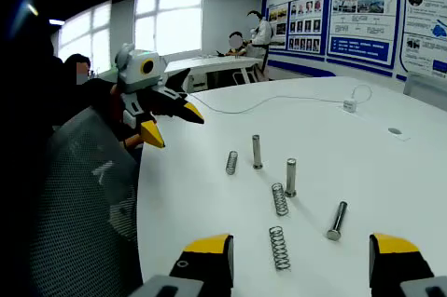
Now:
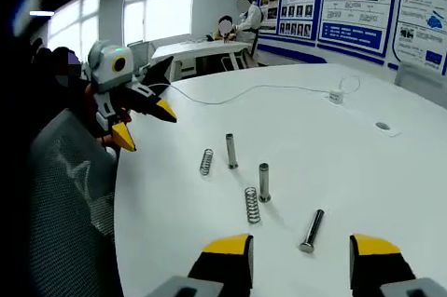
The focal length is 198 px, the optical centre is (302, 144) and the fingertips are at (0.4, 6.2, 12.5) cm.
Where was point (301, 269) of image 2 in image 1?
[327, 257]
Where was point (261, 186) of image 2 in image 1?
[288, 182]
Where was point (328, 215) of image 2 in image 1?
[351, 207]
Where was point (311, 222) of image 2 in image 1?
[335, 213]
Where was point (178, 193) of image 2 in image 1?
[204, 190]
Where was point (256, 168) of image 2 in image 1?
[283, 165]
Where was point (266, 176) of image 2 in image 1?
[294, 170]
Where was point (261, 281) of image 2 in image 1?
[291, 268]
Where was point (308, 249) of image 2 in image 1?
[335, 236]
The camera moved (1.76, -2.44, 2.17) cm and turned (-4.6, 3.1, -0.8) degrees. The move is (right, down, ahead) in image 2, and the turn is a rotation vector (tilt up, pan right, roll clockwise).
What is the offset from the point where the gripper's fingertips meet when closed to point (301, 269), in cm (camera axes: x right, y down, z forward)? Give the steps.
Match in image 1: (327, 257)
Lens distortion: too large to triangulate
Depth ≈ 17.8 cm
Right of the camera ≈ -0.1 cm
Down from the camera ≈ 13.2 cm
From the fingertips = (right, down, depth) − fingertips = (-0.1, 13.2, 17.8) − (0.4, 6.2, 12.5) = (-0.5, 7.0, 5.3) cm
Between the fingers? no
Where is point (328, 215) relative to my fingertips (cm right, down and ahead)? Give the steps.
Match in image 1: (351, 207)
Lens distortion: small
Without the rotation = (351, 207) rotated by (4.6, -3.1, 0.8) degrees = (338, 190)
Parallax in y = 190 − 215 = -25 px
Pixels from centre = 190 − 144 = 46 px
Depth = (focal length × move down − pixels from centre × move ahead) / parallax = (198 × (-2.44) − 46 × 2.17) / (-25) = (-483.12 − 99.82) / (-25) = -582.94 / (-25) = 23.3 cm
Right of the camera ≈ 3.3 cm
Down from the camera ≈ 8.8 cm
From the fingertips = (right, down, depth) − fingertips = (3.3, 8.8, 23.3) − (0.4, 6.2, 12.5) = (2.9, 2.6, 10.8) cm
Between the fingers? no
